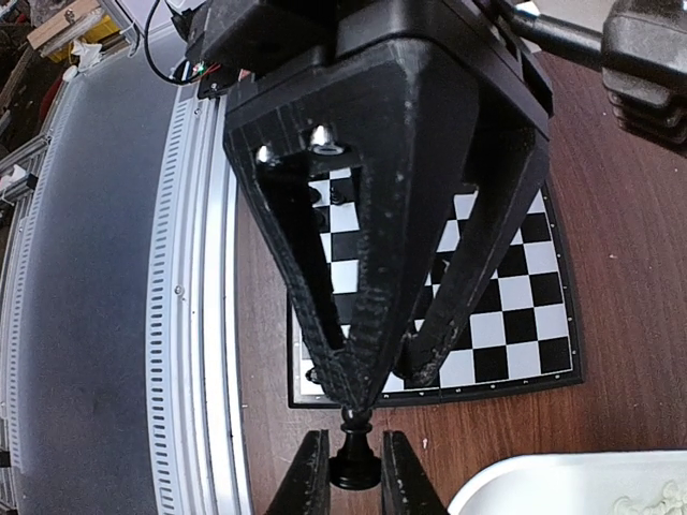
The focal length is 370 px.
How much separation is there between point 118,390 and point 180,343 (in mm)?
119

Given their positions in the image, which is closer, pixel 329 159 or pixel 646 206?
pixel 329 159

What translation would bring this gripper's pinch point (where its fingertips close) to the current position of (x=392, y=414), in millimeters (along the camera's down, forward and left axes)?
(95, 225, -39)

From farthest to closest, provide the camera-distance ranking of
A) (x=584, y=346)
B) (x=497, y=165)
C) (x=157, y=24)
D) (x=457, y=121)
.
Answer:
(x=157, y=24)
(x=584, y=346)
(x=497, y=165)
(x=457, y=121)

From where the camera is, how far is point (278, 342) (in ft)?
1.175

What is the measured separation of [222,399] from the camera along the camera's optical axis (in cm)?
34.9

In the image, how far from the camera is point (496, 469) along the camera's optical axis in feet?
0.709

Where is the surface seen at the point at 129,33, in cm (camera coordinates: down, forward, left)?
(-48.3, 59.2, 48.0)

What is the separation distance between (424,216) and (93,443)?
1.712 feet

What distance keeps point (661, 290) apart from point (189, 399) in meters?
0.533

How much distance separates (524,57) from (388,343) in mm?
84

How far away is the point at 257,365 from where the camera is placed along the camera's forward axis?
1.164 feet

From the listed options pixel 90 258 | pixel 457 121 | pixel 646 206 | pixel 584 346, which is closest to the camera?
pixel 457 121

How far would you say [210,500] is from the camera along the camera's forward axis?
31.3 cm

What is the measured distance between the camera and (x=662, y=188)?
0.325 meters

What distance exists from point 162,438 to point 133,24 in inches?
30.92

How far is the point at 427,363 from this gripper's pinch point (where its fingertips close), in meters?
0.032

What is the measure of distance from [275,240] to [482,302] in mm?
271

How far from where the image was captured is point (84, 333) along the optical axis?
406 mm

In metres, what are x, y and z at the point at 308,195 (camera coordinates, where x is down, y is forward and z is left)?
(-0.016, 0.098, 0.011)

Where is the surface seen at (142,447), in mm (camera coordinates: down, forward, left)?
(230, 343, 246)

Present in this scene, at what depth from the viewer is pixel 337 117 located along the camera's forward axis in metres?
0.062

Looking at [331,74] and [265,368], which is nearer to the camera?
[331,74]

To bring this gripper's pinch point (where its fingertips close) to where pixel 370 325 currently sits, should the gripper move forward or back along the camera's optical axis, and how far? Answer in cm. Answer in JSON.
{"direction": "back", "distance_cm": 1.8}

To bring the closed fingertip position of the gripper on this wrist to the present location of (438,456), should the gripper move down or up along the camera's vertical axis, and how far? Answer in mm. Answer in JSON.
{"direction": "down", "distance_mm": 132}

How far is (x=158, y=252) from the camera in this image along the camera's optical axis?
0.419m

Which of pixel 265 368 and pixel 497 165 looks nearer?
pixel 497 165
